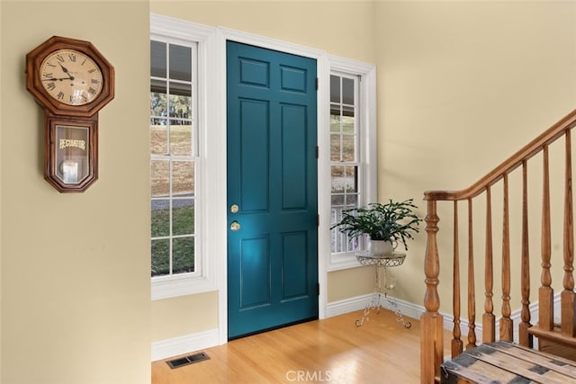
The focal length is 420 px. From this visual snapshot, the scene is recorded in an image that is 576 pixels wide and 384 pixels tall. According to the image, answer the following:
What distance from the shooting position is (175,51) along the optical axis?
10.3 feet

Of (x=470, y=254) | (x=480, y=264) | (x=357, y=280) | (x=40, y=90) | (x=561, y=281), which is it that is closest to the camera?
(x=40, y=90)

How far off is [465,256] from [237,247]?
74.6 inches

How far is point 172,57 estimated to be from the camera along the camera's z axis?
10.2ft

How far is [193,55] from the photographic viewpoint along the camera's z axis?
3.19 meters

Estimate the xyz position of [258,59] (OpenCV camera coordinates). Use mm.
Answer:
(-242, -1096, 3441)

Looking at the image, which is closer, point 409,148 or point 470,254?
point 470,254

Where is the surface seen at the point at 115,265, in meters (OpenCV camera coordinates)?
(-0.87, 0.37, 2.09)

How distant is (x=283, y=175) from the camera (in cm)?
359

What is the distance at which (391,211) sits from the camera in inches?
145

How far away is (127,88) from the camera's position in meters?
2.12

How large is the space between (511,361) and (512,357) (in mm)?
43

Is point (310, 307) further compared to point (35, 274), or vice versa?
point (310, 307)

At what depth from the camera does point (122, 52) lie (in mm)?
2113

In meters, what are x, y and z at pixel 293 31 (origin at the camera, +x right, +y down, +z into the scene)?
(0.05, -1.40, 3.63)

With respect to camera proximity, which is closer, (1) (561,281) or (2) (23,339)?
(2) (23,339)

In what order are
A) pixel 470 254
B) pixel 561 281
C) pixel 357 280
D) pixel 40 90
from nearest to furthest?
pixel 40 90 < pixel 470 254 < pixel 561 281 < pixel 357 280

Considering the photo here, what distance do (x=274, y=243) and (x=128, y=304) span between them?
62.5 inches

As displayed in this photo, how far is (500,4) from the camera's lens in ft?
10.5

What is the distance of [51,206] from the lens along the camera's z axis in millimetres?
1933

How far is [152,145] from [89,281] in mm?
1296

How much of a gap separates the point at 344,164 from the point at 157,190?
1.83m

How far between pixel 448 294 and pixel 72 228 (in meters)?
2.99
